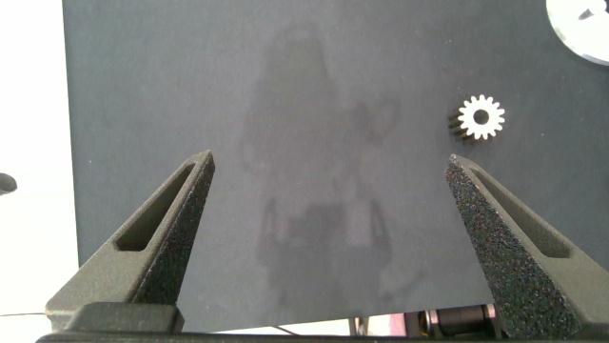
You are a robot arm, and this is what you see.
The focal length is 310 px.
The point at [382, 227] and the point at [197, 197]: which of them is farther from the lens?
The point at [382, 227].
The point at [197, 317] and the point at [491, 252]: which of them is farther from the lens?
The point at [197, 317].
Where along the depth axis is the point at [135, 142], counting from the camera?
0.327 m.
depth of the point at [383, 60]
0.324 m.
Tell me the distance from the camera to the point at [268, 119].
0.324 m.
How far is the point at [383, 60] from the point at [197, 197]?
0.278 m.
